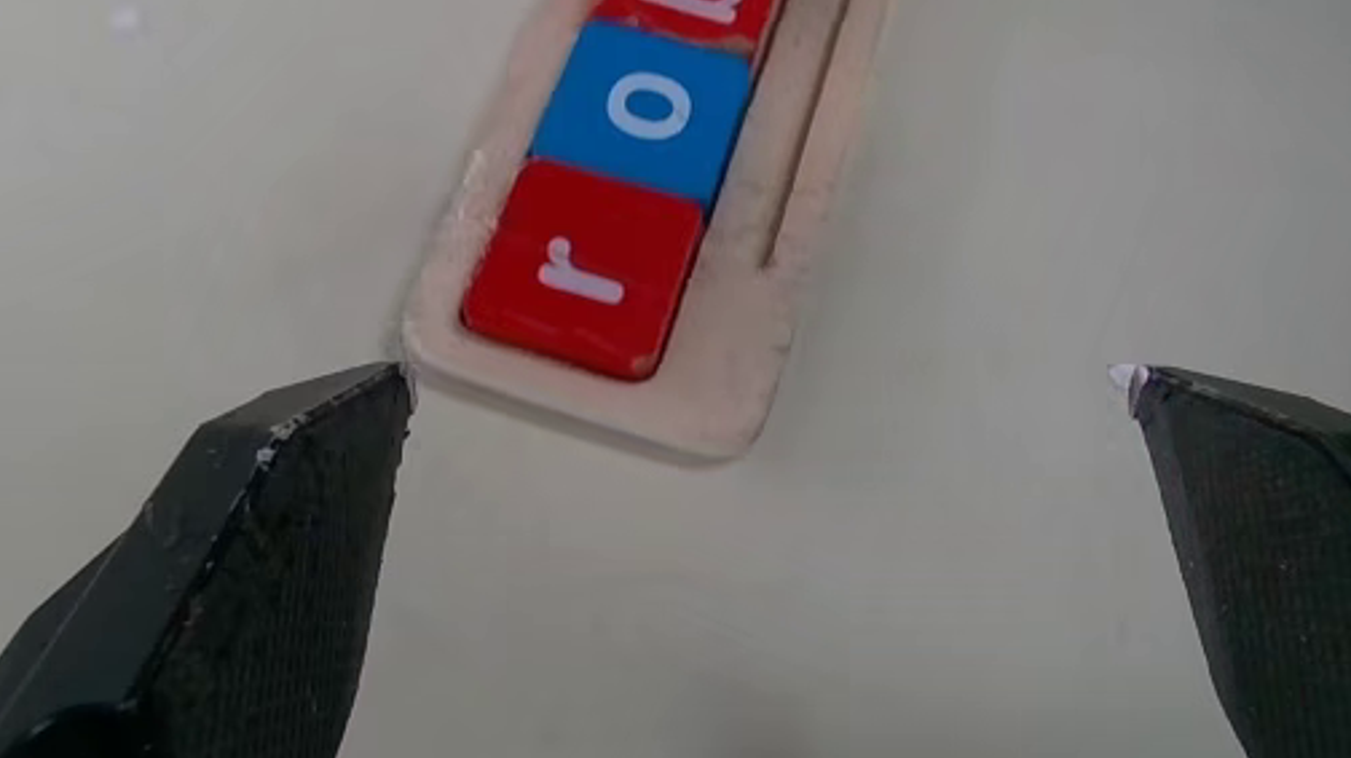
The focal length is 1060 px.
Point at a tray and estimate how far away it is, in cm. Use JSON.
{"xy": [601, 397], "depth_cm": 16.5}
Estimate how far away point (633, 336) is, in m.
0.16
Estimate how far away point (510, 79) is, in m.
0.19
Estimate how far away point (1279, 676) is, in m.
0.08
